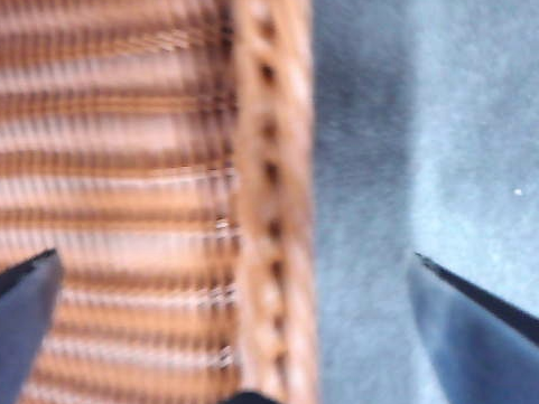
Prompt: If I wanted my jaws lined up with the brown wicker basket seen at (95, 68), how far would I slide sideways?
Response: left by 5.3 centimetres

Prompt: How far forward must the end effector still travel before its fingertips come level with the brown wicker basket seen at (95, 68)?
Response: 6.7 centimetres

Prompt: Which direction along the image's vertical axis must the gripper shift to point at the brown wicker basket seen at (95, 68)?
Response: up

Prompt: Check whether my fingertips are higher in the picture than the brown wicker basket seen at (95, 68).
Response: no

